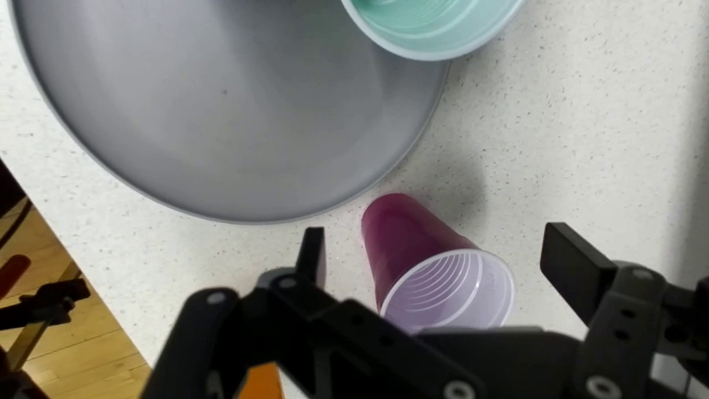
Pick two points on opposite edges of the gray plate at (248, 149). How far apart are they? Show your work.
Actual size: about 25.5 cm
Opposite edges: (53, 111), (433, 111)
Apparent size = 433 - 53 = 380 px
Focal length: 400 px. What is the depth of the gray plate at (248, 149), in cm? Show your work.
Distance from the camera = focal length * actual size / apparent size = 400 * 25.5 / 380 = 26.8 cm
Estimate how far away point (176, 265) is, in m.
0.325
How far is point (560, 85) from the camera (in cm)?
34.0
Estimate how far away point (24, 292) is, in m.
1.216
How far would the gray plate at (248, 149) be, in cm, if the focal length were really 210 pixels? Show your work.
Distance from the camera = focal length * actual size / apparent size = 210 * 25.5 / 380 = 14.1 cm
